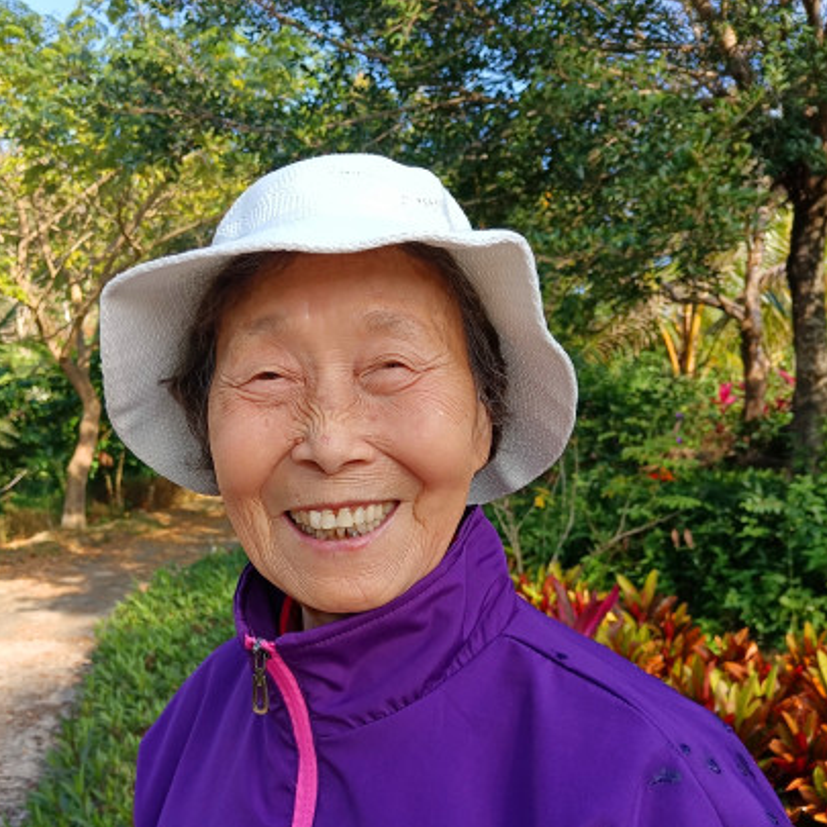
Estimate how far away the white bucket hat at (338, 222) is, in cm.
61.0
